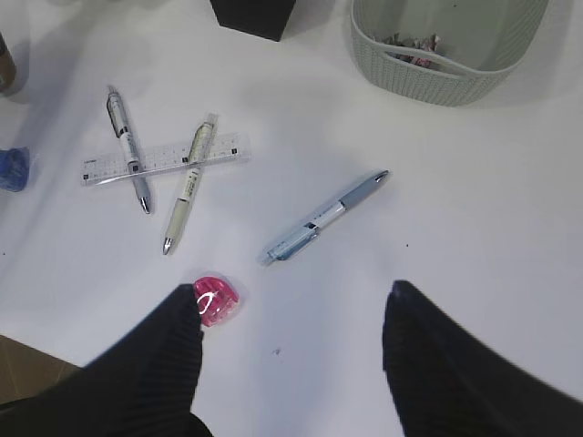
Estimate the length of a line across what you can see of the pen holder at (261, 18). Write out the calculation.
True span: about 7.5 cm
Opposite edges: (218, 20), (287, 20)
Span in the image = 287 - 218 = 69 px
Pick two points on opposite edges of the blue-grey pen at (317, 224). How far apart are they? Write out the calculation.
True span: about 14.6 cm
Opposite edges: (265, 264), (388, 171)
Span in the image = sqrt((388 - 265)^2 + (264 - 171)^2) = 154 px
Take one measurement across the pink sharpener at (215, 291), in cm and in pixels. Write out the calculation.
True span: about 4.0 cm
Opposite edges: (212, 276), (223, 320)
Span in the image = sqrt((223 - 212)^2 + (320 - 276)^2) = 45 px
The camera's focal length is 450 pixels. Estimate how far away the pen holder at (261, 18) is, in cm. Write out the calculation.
Distance = focal length * true span / span in the image = 450 * 7.5 / 69 = 48.9 cm
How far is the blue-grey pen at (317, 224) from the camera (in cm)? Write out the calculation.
Distance = focal length * true span / span in the image = 450 * 14.6 / 154 = 42.7 cm
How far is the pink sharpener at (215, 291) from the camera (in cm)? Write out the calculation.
Distance = focal length * true span / span in the image = 450 * 4.0 / 45 = 40.0 cm
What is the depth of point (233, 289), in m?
0.42
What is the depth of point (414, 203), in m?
0.42
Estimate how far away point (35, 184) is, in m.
0.46
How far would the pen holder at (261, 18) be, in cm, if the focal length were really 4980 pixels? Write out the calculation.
Distance = focal length * true span / span in the image = 4980 * 7.5 / 69 = 541.3 cm
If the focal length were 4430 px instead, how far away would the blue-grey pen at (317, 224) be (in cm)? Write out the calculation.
Distance = focal length * true span / span in the image = 4430 * 14.6 / 154 = 420.0 cm
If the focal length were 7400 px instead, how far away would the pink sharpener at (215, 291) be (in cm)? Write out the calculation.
Distance = focal length * true span / span in the image = 7400 * 4.0 / 45 = 657.8 cm
